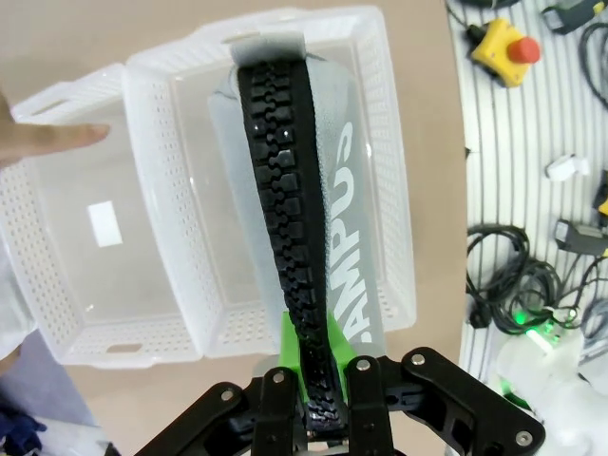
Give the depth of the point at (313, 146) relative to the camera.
109 mm
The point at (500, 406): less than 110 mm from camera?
yep
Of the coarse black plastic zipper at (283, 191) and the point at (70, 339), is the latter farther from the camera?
yep
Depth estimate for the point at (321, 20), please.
241 mm
